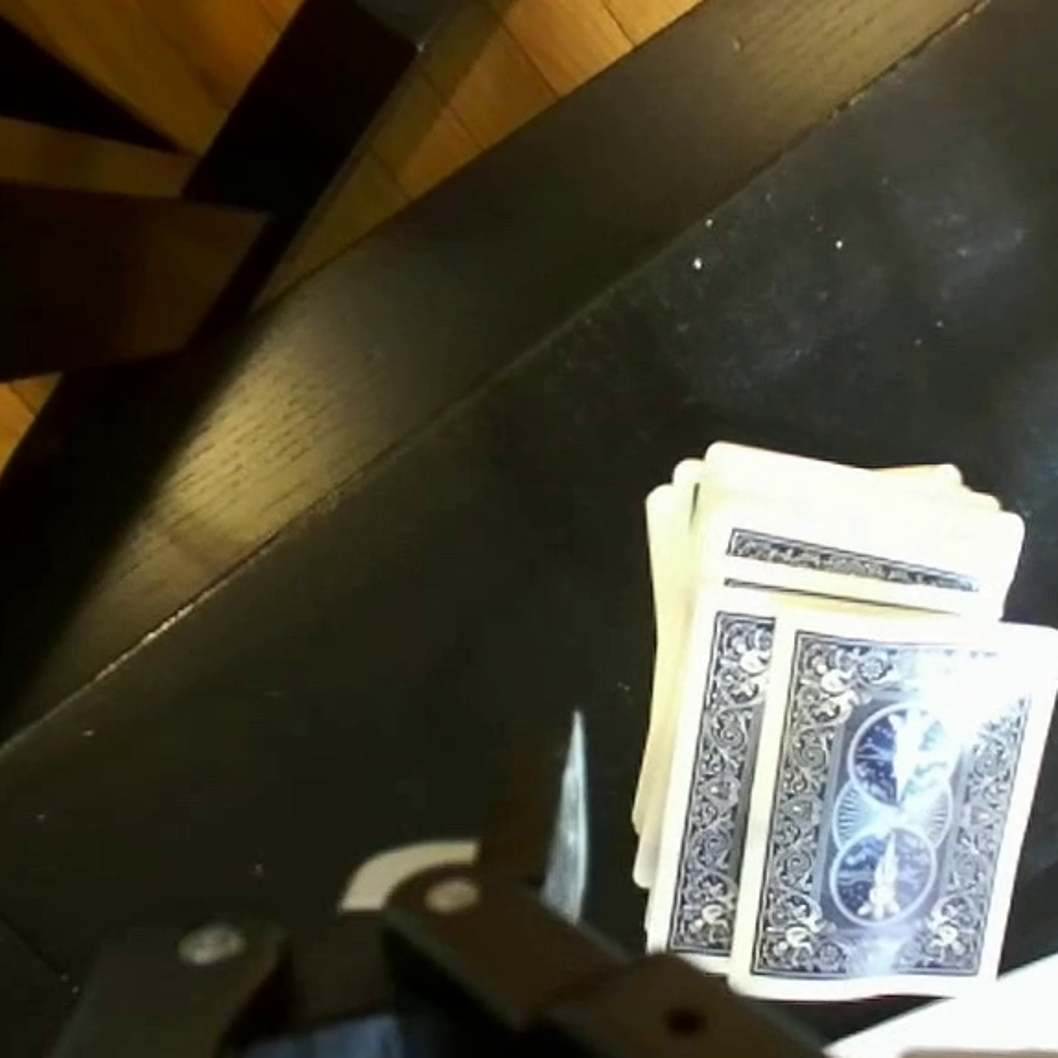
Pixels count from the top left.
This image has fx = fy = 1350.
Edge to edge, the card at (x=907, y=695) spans 0.06 m.
